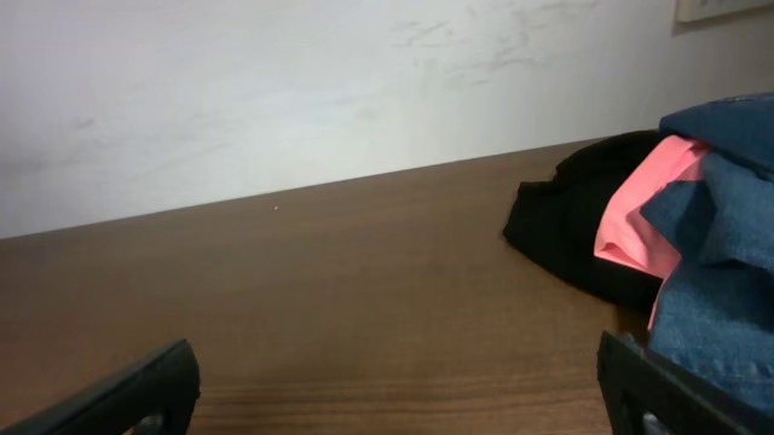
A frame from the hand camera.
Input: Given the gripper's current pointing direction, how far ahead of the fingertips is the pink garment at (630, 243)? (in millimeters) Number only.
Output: 189
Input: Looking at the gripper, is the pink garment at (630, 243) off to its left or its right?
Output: right
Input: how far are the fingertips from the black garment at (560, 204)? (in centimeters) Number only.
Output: 33.5
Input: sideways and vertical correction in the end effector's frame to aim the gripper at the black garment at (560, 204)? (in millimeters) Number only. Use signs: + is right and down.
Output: (169, 76)
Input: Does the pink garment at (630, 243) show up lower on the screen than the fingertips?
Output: no
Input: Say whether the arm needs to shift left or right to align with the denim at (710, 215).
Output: right
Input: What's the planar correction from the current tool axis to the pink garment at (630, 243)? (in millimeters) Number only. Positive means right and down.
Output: (186, 70)
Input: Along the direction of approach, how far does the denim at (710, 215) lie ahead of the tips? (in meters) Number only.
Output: 0.164
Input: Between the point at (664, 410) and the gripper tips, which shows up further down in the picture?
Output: the point at (664, 410)
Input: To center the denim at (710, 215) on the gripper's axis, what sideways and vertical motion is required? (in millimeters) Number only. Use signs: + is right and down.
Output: (216, 35)
